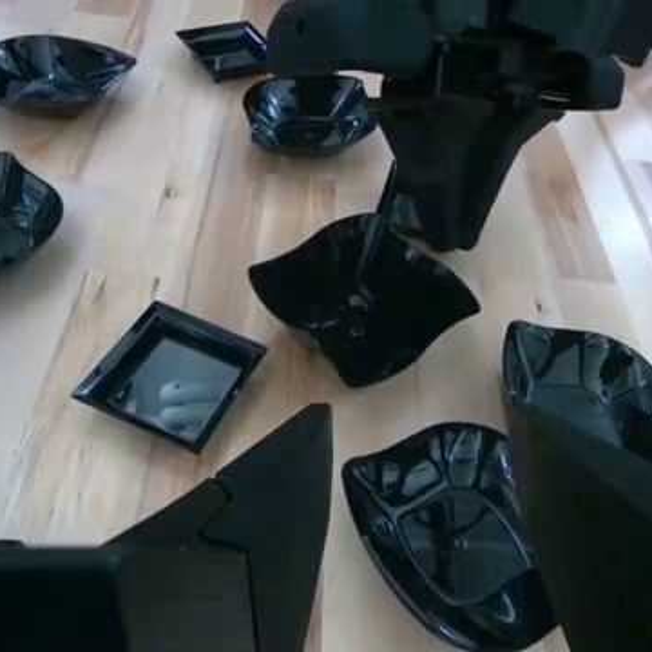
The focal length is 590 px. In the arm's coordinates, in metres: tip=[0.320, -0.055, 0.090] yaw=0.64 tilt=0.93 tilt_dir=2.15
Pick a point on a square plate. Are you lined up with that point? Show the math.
Square plate: at (229, 46)
Going straight down, the gripper lands at: (370, 581)
Gap right in the image ≈ -0.108 m
Gap up in the image ≈ 0.384 m
Image right, in the arm's axes = (cos(yaw), sin(yaw)) = (cos(0.64), sin(0.64)) = (0.802, 0.597)
Image up, in the arm's axes = (-sin(yaw), cos(yaw)) = (-0.597, 0.802)
Move = gap right × image right + gap up × image up = -0.108 × (0.802, 0.597) + 0.384 × (-0.597, 0.802) = (-0.316, 0.243) m
New position = tip + move = (0.320, -0.055) + (-0.316, 0.243) = (0.004, 0.188) m
Distance to move = √((-0.316)² + 0.243²) = 0.399 m
Lined up (within 0.02 m)? 0.399 ≥ 0.02, so no
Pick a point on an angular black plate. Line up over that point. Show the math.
Angular black plate: at (163, 383)
Going straight down, the gripper lands at: (370, 581)
Gap right in the image ≈ -0.096 m
Gap up in the image ≈ 0.084 m
Image right, in the arm's axes = (cos(yaw), sin(yaw)) = (cos(0.64), sin(0.64)) = (0.802, 0.597)
Image up, in the arm's axes = (-sin(yaw), cos(yaw)) = (-0.597, 0.802)
Move = gap right × image right + gap up × image up = -0.096 × (0.802, 0.597) + 0.084 × (-0.597, 0.802) = (-0.127, 0.010) m
New position = tip + move = (0.320, -0.055) + (-0.127, 0.010) = (0.193, -0.045) m
Distance to move = √((-0.127)² + 0.010²) = 0.127 m
Lined up before the move (within 0.02 m)? 0.127 ≥ 0.02, so no
